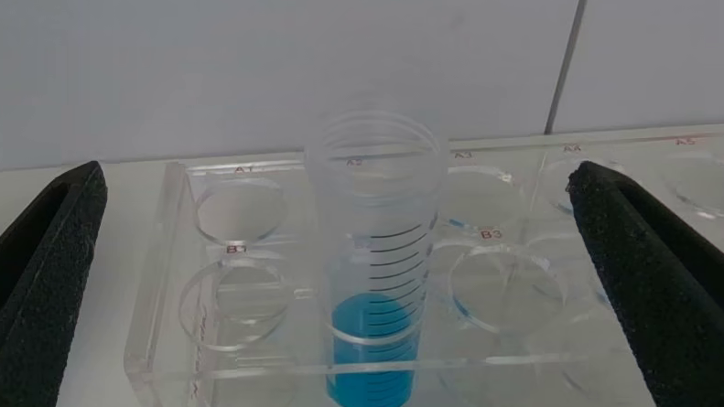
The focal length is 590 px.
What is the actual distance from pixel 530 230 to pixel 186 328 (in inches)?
5.64

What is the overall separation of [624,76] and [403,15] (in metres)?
0.123

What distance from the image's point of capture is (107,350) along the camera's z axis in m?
0.241

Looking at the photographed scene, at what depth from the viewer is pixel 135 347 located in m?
0.236

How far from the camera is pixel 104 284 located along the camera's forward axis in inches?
10.56

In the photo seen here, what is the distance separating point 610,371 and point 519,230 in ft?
0.196

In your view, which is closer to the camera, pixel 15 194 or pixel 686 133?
pixel 15 194

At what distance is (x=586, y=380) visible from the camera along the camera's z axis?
22.4 centimetres

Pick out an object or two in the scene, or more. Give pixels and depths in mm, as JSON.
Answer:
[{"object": "blue tube", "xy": [377, 274], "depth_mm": 146}]

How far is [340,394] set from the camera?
18.5cm

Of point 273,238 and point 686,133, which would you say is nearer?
point 273,238

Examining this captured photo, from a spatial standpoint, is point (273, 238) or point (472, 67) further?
point (472, 67)

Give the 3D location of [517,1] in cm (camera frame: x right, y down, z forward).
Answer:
(7.0, -9.2, 27.8)

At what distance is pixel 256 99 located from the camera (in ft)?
0.980

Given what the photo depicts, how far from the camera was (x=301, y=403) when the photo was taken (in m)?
0.212

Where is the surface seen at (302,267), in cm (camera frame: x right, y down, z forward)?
(-2.2, 2.3, 20.9)

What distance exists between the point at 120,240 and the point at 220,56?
10.6 cm

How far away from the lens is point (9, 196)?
29.7 cm
